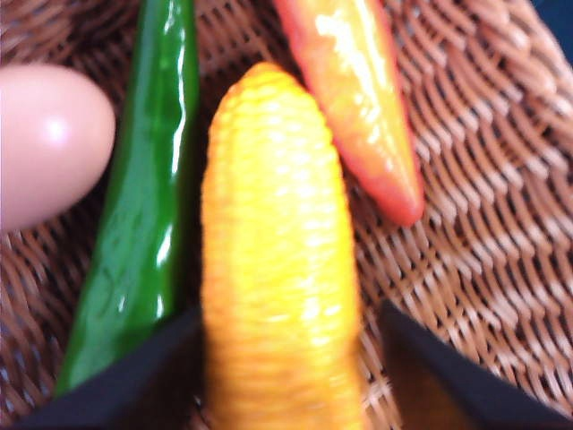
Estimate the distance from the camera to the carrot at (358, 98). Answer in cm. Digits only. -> 12.2
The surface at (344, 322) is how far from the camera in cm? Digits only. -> 10.7
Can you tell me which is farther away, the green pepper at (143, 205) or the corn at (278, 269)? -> green pepper
